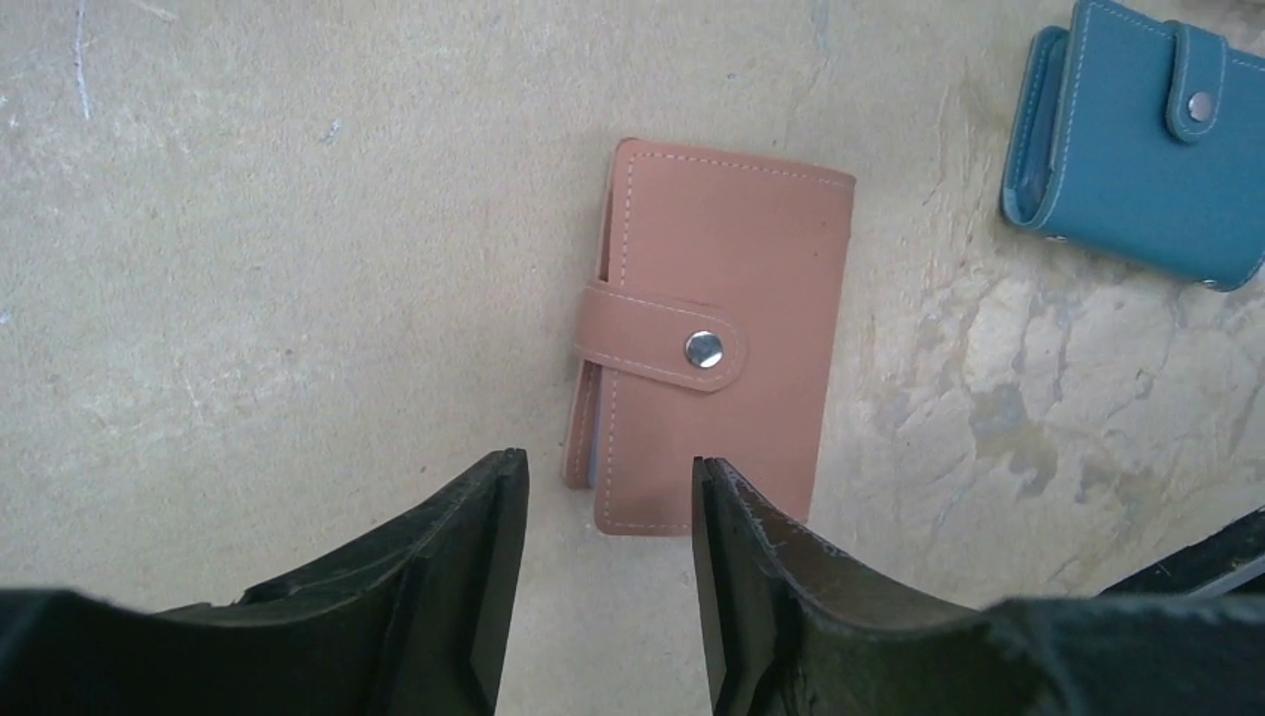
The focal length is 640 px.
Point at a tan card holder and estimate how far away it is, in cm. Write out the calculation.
Position in the image: (709, 306)
Edge pixels: (676, 535), (731, 154)
Apparent size = √((731 - 676)² + (535 - 154)²) = 385 px
True size ≈ 10.4 cm
Depth = focal length · true size / apparent size = 640 · 10.4 / 385 = 17.3 cm
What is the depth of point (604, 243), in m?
0.176
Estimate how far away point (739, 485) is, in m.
0.119
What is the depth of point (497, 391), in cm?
18.8
